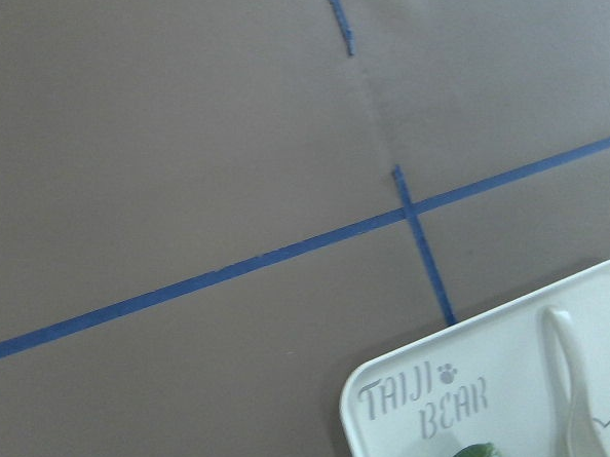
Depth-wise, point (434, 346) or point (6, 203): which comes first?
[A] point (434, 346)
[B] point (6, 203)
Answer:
B
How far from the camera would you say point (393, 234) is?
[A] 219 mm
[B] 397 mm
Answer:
B
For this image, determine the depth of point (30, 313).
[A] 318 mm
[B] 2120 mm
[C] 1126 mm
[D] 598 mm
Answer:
A
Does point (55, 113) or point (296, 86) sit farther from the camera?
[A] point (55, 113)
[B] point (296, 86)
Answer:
B
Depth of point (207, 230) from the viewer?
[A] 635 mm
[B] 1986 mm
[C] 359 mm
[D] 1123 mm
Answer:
C
